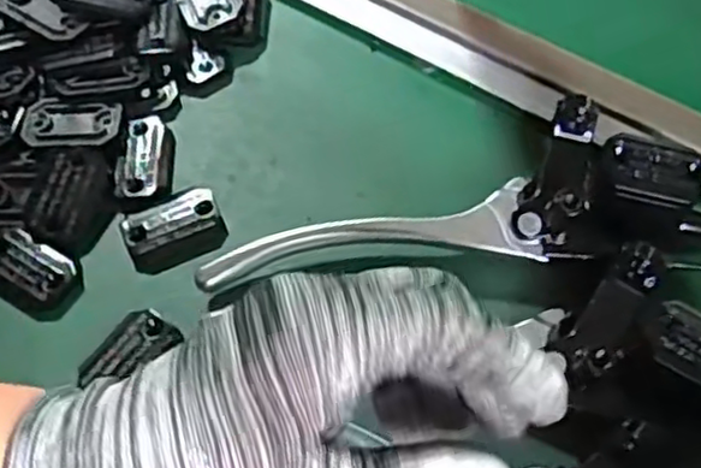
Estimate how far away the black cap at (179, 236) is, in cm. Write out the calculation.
Endpoints: (127, 250), (220, 211)
Actual span ≈ 4.4 cm
Span in the image = √((220 − 127)² + (250 − 211)²) = 101 px
Focal length ≈ 810 px
Depth = focal length × actual span ÷ span in the image = 810 × 4.4 ÷ 101 = 35.3 cm
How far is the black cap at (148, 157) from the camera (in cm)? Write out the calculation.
Endpoints: (149, 116), (140, 207)
Actual span ≈ 4.1 cm
Span in the image = √((149 − 140)² + (207 − 116)²) = 91 px
Depth = focal length × actual span ÷ span in the image = 810 × 4.1 ÷ 91 = 36.5 cm
